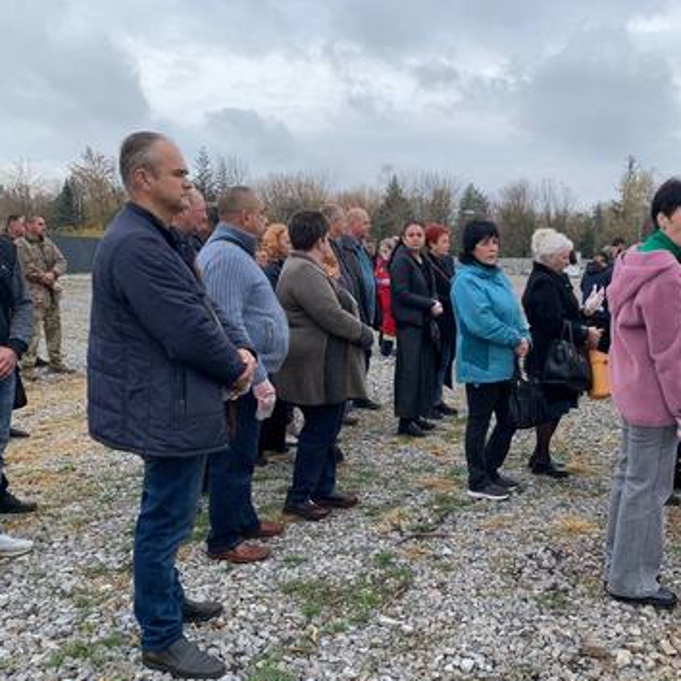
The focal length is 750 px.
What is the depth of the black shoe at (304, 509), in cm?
555.1
